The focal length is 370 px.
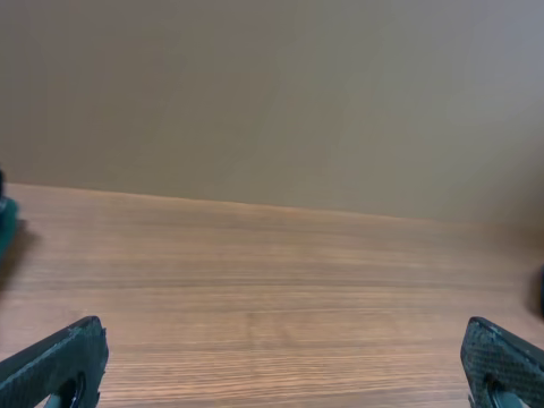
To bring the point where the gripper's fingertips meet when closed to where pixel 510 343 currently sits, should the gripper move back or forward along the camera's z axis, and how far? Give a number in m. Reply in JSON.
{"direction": "back", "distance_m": 0.021}

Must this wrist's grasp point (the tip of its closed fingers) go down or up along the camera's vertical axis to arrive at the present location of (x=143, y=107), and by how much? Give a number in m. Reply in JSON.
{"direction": "up", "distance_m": 0.178}

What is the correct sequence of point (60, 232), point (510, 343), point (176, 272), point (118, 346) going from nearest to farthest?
point (510, 343)
point (118, 346)
point (176, 272)
point (60, 232)

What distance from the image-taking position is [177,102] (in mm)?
557

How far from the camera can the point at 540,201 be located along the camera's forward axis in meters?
0.767

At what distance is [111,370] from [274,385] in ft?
0.447

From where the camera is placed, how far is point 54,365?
7.6 cm

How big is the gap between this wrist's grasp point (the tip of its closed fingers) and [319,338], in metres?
0.306

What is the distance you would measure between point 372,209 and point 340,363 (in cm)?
40.0

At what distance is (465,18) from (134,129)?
1.791 ft

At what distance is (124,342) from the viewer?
333mm

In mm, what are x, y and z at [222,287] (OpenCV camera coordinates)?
(-56, 96, 428)

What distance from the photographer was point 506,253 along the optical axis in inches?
25.62

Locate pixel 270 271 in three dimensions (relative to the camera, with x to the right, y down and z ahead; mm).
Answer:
(-2, 86, 473)

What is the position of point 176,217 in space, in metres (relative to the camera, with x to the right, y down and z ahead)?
(-0.143, 0.020, 0.559)

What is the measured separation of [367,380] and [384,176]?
0.417 meters

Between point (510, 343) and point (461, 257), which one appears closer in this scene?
point (510, 343)

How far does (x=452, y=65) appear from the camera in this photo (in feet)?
1.961

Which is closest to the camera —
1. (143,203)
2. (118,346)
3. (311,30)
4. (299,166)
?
(118,346)

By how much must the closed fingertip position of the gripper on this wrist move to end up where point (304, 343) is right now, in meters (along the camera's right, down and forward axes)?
(0.030, 0.106, 0.272)

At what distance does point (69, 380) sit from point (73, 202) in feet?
1.722

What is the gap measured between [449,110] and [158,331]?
0.582m

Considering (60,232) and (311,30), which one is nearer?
(60,232)

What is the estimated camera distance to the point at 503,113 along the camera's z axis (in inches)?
25.83

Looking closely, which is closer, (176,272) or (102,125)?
(176,272)

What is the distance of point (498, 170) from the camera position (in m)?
0.711

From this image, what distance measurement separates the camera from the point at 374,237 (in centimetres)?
61.8
